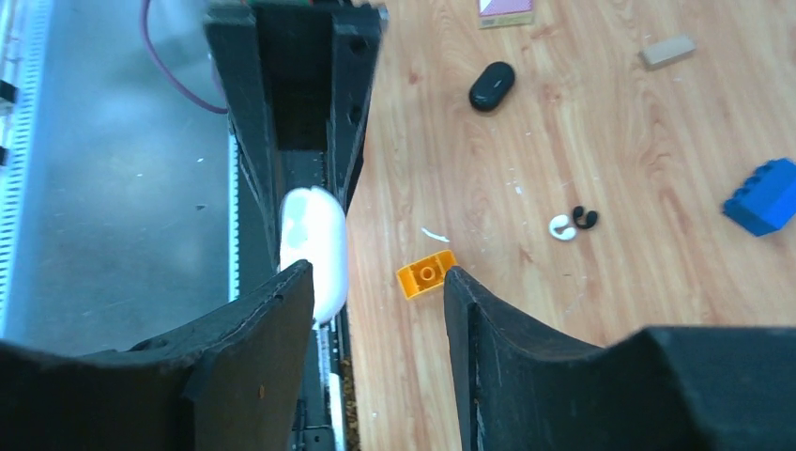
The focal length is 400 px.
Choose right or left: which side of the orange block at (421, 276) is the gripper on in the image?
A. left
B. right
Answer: A
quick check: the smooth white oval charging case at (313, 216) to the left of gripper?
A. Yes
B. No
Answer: A
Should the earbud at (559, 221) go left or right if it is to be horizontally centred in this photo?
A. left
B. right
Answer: A
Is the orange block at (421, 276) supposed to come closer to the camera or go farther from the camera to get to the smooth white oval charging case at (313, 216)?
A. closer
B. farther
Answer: A
